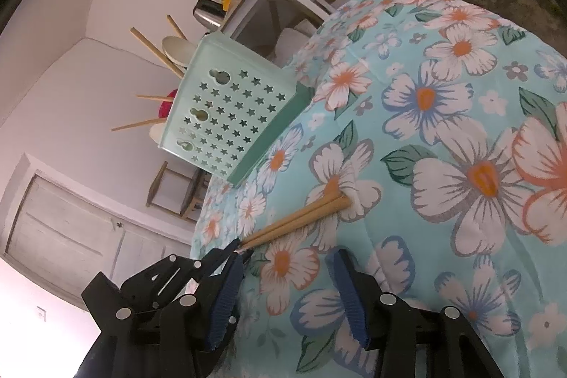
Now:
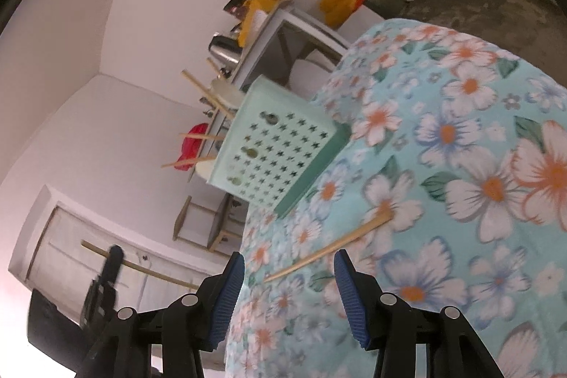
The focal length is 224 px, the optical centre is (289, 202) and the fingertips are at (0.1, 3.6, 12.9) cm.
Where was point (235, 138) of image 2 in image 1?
[184, 98]
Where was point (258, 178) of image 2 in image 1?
[210, 143]
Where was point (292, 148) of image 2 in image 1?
[245, 111]
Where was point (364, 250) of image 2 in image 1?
[306, 238]
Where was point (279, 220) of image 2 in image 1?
[233, 191]
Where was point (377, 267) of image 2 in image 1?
[320, 263]
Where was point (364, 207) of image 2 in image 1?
[310, 182]
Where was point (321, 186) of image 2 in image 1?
[271, 154]
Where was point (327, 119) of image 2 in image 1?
[288, 78]
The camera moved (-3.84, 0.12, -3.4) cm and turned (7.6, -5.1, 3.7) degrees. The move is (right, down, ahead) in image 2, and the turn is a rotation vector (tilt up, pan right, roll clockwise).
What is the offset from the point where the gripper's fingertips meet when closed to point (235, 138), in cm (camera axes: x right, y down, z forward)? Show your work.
Match in image 1: (184, 98)
Lens distortion: too large to triangulate
Depth by eye ≈ 28.1 cm
Right of the camera ≈ -7.1 cm
Down from the camera ≈ -8.5 cm
From the fingertips = (right, down, depth) − fingertips = (-7.1, -8.5, 28.1) − (0.1, 3.6, 12.9) = (-7.2, -12.1, 15.2) cm
Between the fingers? no
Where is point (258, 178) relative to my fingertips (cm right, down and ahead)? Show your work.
Match in image 1: (210, 143)
Lens distortion: too large to triangulate
Depth by eye ≈ 32.6 cm
Right of the camera = (x − centre x) × depth / focal length = (258 − 289) × 32.6 / 224 = -4.5 cm
Down from the camera = (y − centre y) × depth / focal length = (178 − 202) × 32.6 / 224 = -3.5 cm
From the fingertips = (right, down, depth) − fingertips = (-4.5, -3.5, 32.6) − (0.1, 3.6, 12.9) = (-4.6, -7.1, 19.7) cm
Between the fingers? no
